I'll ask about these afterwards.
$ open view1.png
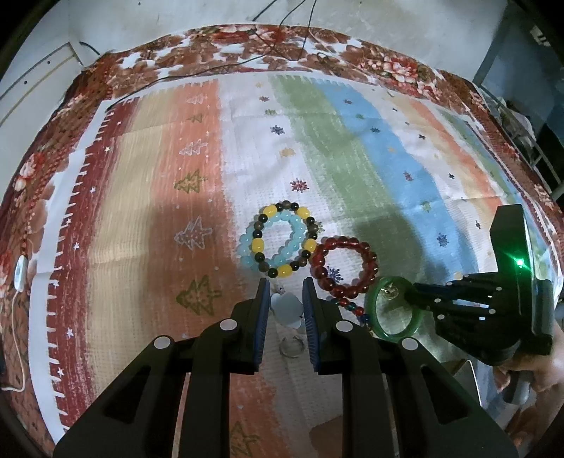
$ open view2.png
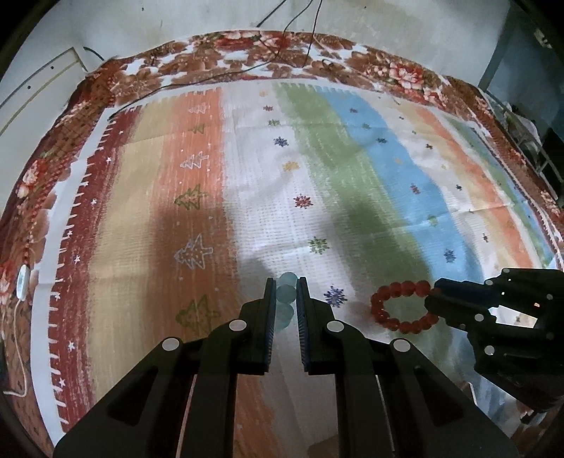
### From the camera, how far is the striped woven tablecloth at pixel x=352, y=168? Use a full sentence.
The striped woven tablecloth at pixel x=352, y=168 sits 11.8 inches from the camera.

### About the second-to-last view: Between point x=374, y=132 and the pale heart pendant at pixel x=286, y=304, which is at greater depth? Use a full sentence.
Between point x=374, y=132 and the pale heart pendant at pixel x=286, y=304, the more distant from the lens is point x=374, y=132.

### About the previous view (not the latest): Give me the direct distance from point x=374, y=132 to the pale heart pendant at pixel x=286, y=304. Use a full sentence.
The distance from point x=374, y=132 to the pale heart pendant at pixel x=286, y=304 is 14.6 inches.

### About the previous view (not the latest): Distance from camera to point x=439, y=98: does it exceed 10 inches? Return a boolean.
true

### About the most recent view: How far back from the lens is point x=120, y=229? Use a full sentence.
Relative to the camera, point x=120, y=229 sits at a depth of 8.1 inches.

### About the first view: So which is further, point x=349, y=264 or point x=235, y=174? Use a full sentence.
Between point x=349, y=264 and point x=235, y=174, the greater distance from the camera belongs to point x=235, y=174.

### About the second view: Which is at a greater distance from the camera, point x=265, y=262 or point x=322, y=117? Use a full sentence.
Of point x=265, y=262 and point x=322, y=117, the one sitting further away is point x=322, y=117.

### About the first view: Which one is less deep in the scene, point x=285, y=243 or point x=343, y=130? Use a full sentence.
Between point x=285, y=243 and point x=343, y=130, the lens is nearest to point x=285, y=243.

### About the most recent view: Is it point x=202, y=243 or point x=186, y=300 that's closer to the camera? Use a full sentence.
The nearer to the camera, of point x=202, y=243 and point x=186, y=300, is point x=186, y=300.

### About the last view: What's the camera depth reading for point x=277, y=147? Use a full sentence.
The distance from the camera to point x=277, y=147 is 11.9 inches.

